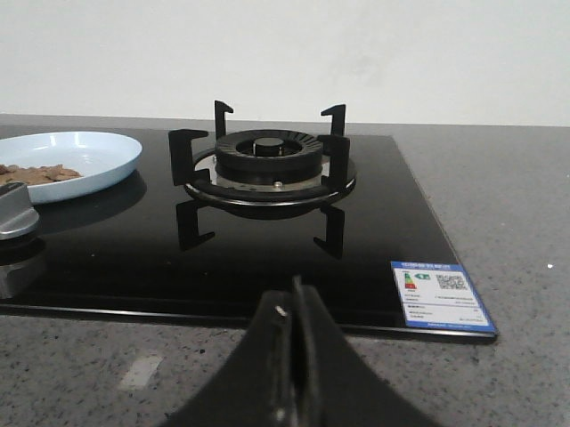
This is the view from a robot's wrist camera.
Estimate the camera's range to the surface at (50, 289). Roughly 268 millimetres.
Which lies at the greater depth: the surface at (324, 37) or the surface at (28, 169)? Looks like the surface at (324, 37).
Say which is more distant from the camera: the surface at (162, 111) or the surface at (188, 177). The surface at (162, 111) sits farther back.
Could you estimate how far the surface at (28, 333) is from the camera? That's 240 millimetres.
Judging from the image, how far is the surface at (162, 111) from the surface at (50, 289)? roughly 508 millimetres
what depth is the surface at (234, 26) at 664 millimetres or so.
